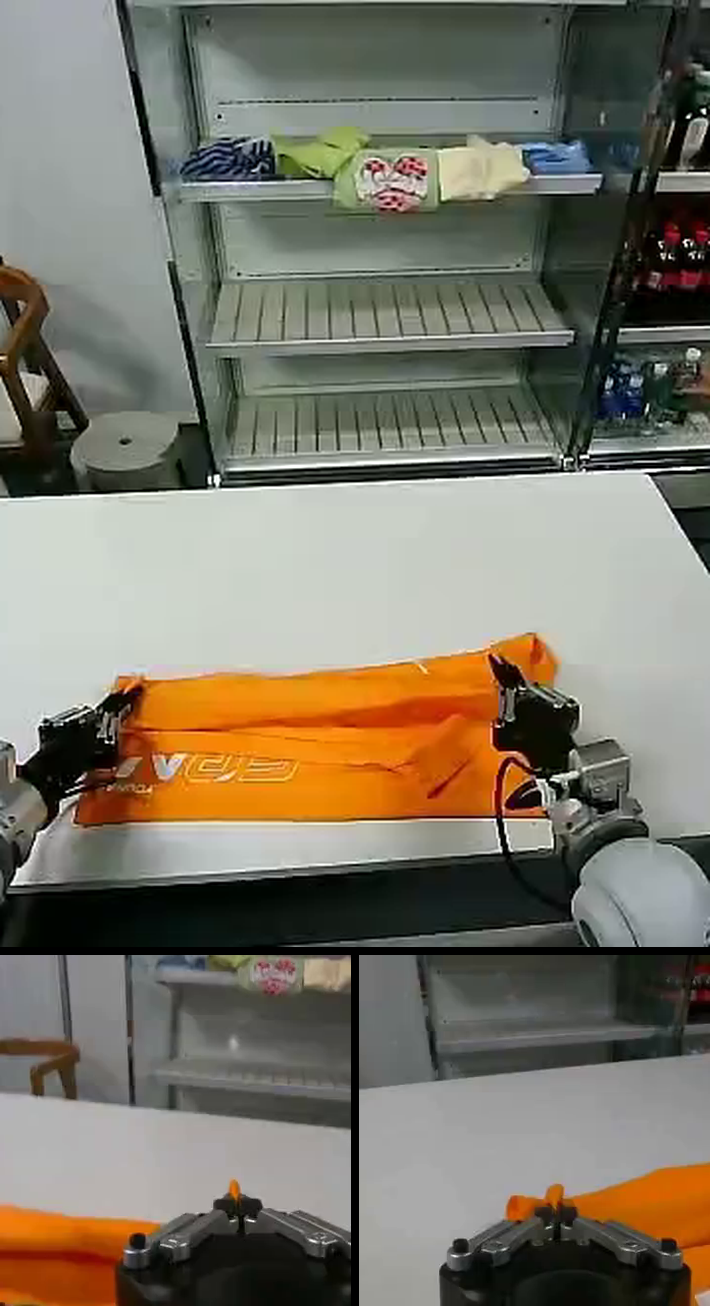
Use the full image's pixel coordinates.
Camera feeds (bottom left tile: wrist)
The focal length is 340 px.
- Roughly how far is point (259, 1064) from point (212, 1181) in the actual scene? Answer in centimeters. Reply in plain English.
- The Euclidean distance from point (259, 1064) to point (212, 1181) measures 119 centimeters.
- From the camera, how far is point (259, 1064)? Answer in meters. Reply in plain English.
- The camera is separated from point (259, 1064) by 1.49 meters.
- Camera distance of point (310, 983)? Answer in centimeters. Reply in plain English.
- Point (310, 983) lies at roughly 104 centimeters from the camera.
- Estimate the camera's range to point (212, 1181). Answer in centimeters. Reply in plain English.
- The estimated depth of point (212, 1181) from the camera is 41 centimeters.
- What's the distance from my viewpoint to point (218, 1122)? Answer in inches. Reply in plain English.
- Seen from the camera, point (218, 1122) lies at a depth of 24 inches.
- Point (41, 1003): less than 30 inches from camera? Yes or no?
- no
